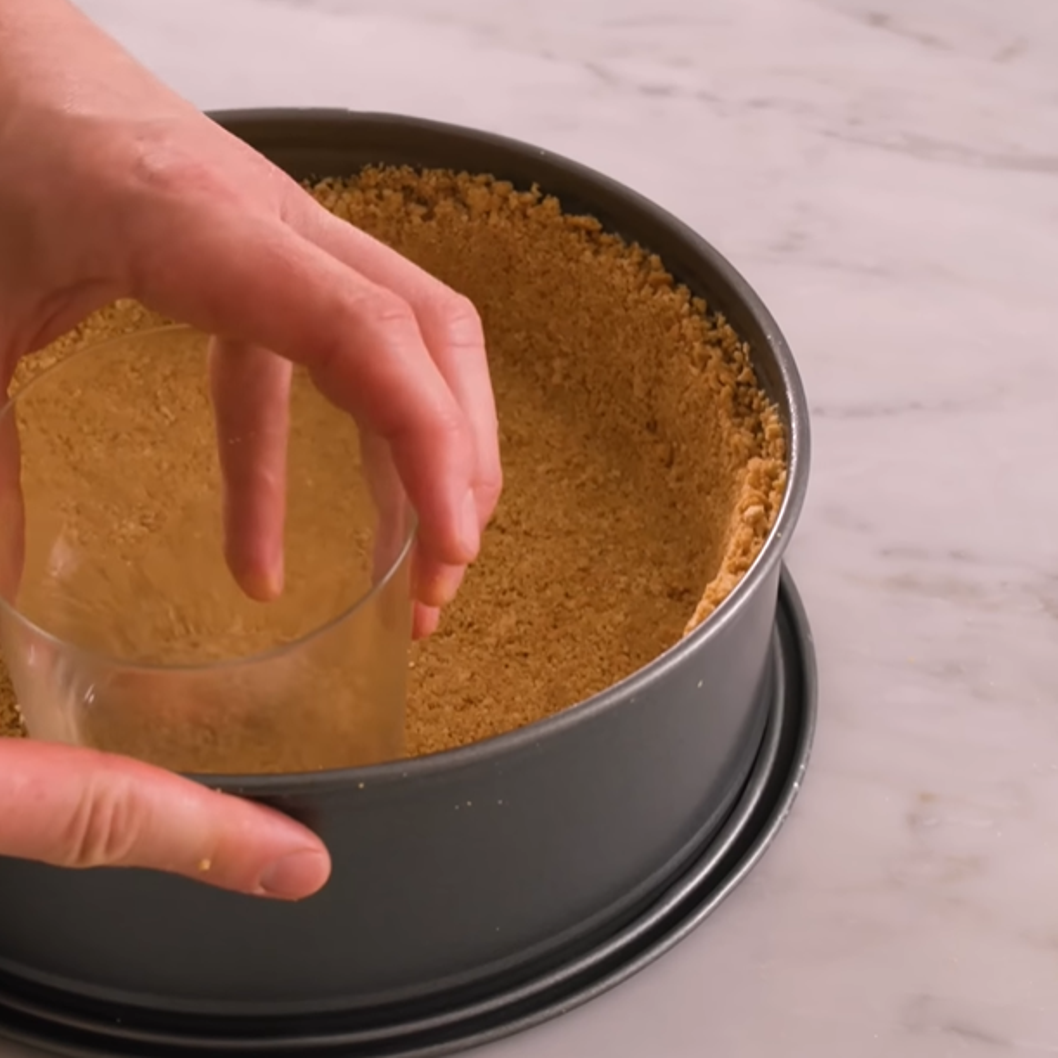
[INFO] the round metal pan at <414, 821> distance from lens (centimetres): 45.6
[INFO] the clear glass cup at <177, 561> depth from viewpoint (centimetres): 53.3
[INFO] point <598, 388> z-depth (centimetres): 61.7
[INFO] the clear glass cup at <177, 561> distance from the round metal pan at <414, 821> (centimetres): 10.3
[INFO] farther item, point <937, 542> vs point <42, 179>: point <937, 542>
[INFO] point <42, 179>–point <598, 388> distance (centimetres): 19.1
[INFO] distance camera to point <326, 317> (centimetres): 45.5
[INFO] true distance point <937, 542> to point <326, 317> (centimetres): 19.5
